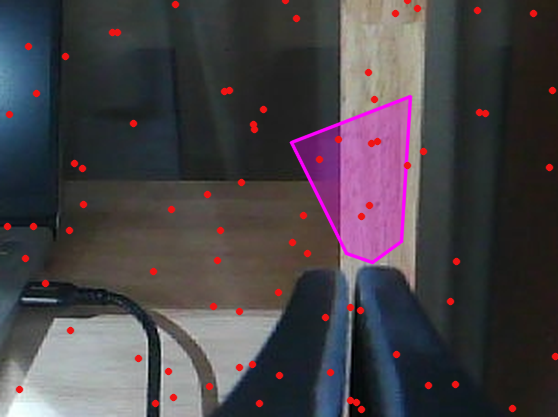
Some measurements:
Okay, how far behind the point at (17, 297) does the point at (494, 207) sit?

29.2 centimeters more distance.

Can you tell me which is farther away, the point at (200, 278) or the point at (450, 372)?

The point at (200, 278) is deeper.

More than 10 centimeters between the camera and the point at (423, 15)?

Yep

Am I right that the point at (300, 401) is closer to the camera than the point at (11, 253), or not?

Yep

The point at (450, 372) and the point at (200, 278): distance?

Roughly 36.0 centimeters in a straight line.

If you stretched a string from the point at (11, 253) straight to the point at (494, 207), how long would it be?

I get 39.7 centimeters.

